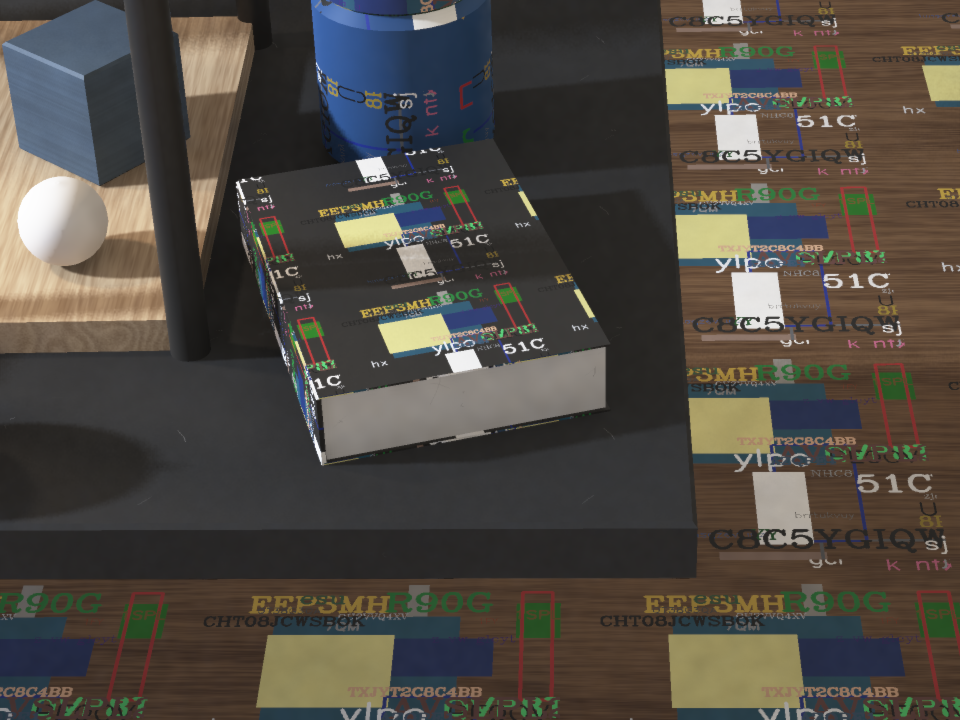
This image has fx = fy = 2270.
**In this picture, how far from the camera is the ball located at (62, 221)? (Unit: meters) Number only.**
1.029

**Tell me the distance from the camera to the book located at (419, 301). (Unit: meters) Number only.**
0.989

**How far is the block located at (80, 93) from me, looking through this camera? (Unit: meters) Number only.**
1.087

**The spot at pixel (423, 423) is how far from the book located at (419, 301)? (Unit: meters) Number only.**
0.061

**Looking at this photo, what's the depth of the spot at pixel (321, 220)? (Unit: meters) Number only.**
1.047

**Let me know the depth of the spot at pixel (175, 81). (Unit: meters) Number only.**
0.944

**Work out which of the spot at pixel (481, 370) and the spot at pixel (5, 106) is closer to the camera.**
spot at pixel (481, 370)

